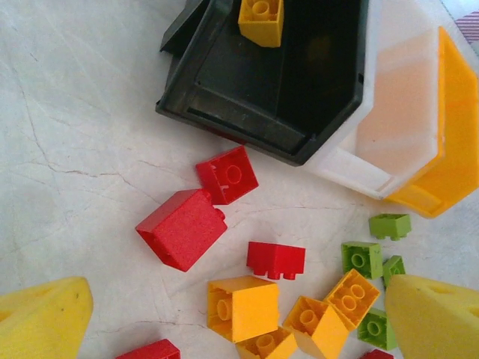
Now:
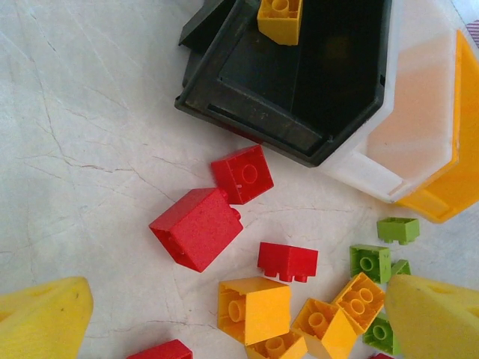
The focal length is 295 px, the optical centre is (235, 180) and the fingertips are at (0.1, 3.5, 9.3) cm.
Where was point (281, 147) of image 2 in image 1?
[264, 147]
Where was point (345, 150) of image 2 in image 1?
[329, 148]
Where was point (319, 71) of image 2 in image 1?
[302, 72]
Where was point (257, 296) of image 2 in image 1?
[244, 294]
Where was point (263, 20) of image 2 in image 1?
[244, 24]
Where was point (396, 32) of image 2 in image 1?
[373, 32]
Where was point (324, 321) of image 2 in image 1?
[315, 318]
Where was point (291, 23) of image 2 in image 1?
[271, 26]
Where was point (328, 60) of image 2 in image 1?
[310, 60]
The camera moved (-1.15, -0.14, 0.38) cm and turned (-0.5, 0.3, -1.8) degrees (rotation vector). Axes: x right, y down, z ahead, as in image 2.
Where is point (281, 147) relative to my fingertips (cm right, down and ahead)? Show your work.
Same point in image 1: (264, 147)
Lens distortion: small
Corrected for the turn = (264, 147) rotated by (0.5, -0.3, 1.8) degrees = (264, 145)
Parallax in x = 264 - 281 = -17 px
Pixels from centre = 264 - 235 = 29 px
Depth = (focal length × move right - pixels from centre × move ahead) / parallax = (295 × (-1.15) - 29 × 0.38) / (-17) = (-339.25 - 11.02) / (-17) = -350.27 / (-17) = 20.6 cm
Right of the camera = (x - centre x) × depth / focal length = (281 - 235) × 20.6 / 295 = 3.2 cm
Down from the camera = (y - centre y) × depth / focal length = (147 - 180) × 20.6 / 295 = -2.3 cm
From the fingertips = (right, down, depth) - fingertips = (3.2, -2.3, 20.6) - (0.1, 3.5, 9.3) = (3.1, -5.8, 11.3) cm
Between the fingers? no
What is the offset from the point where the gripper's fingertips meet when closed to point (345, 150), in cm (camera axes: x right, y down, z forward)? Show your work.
Same point in image 1: (329, 148)
Lens distortion: small
Corrected for the turn = (329, 148) rotated by (0.5, -0.3, 1.8) degrees = (328, 148)
Parallax in x = 328 - 345 = -17 px
Pixels from centre = 328 - 235 = 93 px
Depth = (focal length × move right - pixels from centre × move ahead) / parallax = (295 × (-1.15) - 93 × 0.38) / (-17) = (-339.25 - 35.34) / (-17) = -374.59 / (-17) = 22.0 cm
Right of the camera = (x - centre x) × depth / focal length = (345 - 235) × 22.0 / 295 = 8.2 cm
Down from the camera = (y - centre y) × depth / focal length = (150 - 180) × 22.0 / 295 = -2.2 cm
From the fingertips = (right, down, depth) - fingertips = (8.2, -2.2, 22.0) - (0.1, 3.5, 9.3) = (8.1, -5.7, 12.7) cm
Between the fingers? no
